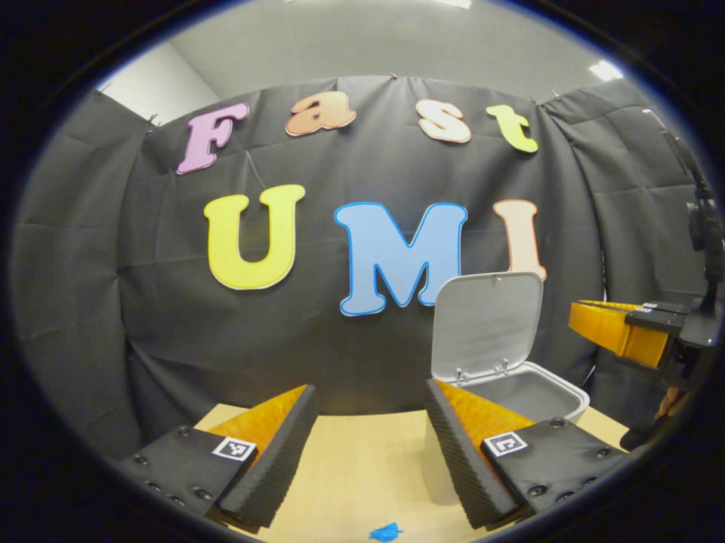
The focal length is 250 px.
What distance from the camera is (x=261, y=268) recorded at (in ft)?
2.178

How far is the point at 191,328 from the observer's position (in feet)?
2.120

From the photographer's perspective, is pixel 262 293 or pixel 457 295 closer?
pixel 457 295

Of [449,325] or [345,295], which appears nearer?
[449,325]

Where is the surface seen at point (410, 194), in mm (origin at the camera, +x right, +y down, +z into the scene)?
(144, -266, 688)

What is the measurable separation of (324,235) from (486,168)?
604 millimetres

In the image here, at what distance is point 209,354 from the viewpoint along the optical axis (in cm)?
64.4

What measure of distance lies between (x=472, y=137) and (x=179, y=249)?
1.129 meters

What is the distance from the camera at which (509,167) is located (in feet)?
2.245

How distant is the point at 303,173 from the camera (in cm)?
68.5

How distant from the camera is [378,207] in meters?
0.678

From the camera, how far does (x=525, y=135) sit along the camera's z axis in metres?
0.659

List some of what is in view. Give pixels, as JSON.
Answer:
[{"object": "small blue scrap", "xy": [385, 532]}, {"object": "light wooden table", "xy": [352, 467]}, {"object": "dark stand", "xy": [706, 227]}, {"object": "white desktop bin", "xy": [548, 393]}]

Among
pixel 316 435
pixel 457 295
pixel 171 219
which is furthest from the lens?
pixel 171 219

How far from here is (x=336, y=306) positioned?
0.664m

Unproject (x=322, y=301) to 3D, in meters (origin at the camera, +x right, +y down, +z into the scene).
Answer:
(-0.113, 0.095, 0.664)

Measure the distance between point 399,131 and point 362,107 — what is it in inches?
7.44

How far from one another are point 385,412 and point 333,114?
117.4 centimetres
